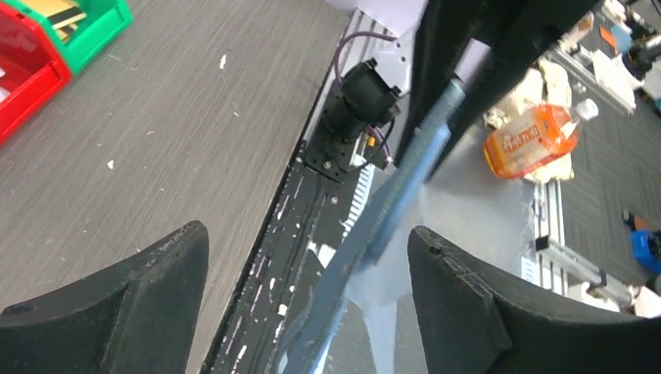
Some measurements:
> I need the actual distance from the orange bottle at [530, 139] to the surface at [314, 3], not the on-screen one. Answer in a sentence.
The straight-line distance between the orange bottle at [530, 139] and the surface at [314, 3] is 46.8 centimetres.
> depth check: the surface at [20, 251] vs the orange bottle at [530, 139], which is farther
Answer in a sentence.
Ranking the surface at [20, 251] and the orange bottle at [530, 139] by depth, the farther comes out as the orange bottle at [530, 139].
> Say which is more distant from the camera: the surface at [384, 6] or the surface at [418, 98]. Answer in a sentence.
Between the surface at [384, 6] and the surface at [418, 98], the object deeper in the scene is the surface at [384, 6].
